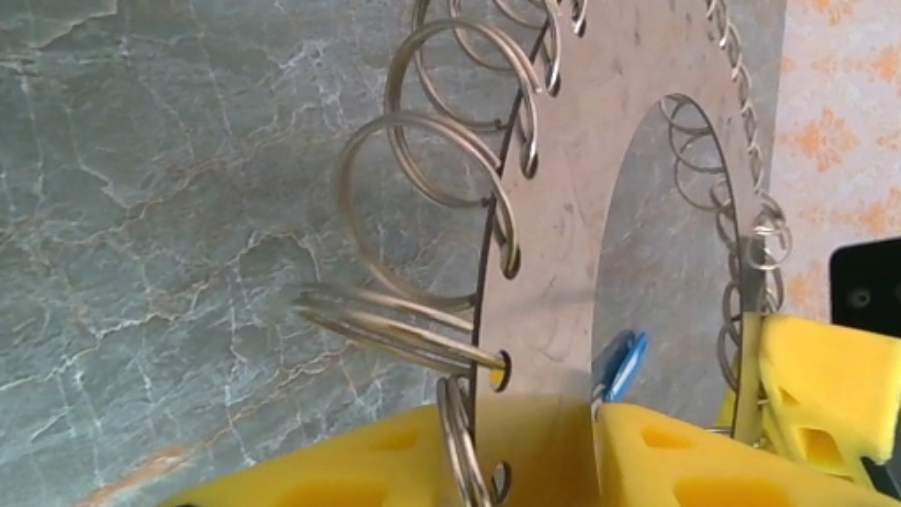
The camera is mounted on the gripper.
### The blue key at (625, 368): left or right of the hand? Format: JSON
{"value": "right"}

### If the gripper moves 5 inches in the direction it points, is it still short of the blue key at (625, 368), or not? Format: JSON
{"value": true}

